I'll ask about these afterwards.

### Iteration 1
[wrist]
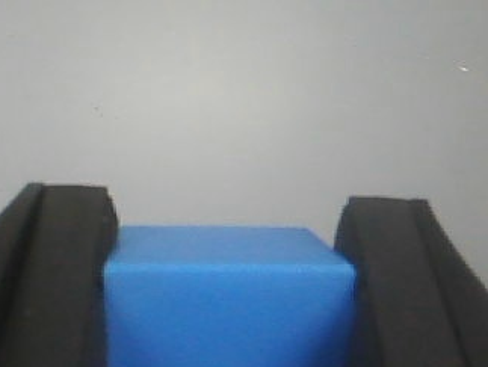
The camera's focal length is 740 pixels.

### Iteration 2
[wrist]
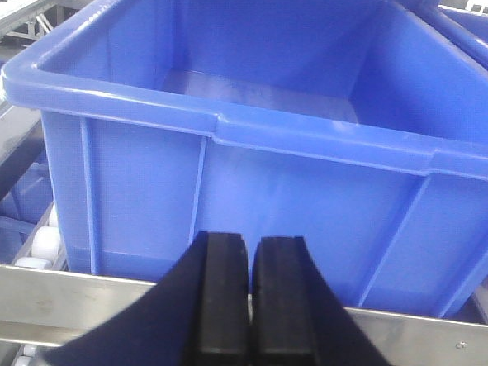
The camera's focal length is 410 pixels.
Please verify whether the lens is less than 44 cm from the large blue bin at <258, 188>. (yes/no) Yes
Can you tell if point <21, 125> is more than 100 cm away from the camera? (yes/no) No
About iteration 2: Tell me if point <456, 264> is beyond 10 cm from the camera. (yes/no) Yes
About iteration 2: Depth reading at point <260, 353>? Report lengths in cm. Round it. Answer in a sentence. The depth is 8 cm.
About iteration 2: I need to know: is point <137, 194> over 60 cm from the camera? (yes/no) No
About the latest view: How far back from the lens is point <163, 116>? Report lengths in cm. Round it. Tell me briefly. 22 cm, roughly.
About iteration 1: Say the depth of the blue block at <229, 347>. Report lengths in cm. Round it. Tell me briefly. Approximately 11 cm.
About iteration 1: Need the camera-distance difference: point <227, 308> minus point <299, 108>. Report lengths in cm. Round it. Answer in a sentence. I'd say -122 cm.
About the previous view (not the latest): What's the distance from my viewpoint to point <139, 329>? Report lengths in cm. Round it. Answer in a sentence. Its depth is about 11 cm.
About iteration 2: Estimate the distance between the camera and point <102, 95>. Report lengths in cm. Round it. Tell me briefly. Depth: 21 cm.
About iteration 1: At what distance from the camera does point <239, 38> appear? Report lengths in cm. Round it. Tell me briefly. 138 cm, roughly.
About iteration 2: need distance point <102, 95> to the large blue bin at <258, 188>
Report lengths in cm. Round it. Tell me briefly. Around 11 cm, point to point.
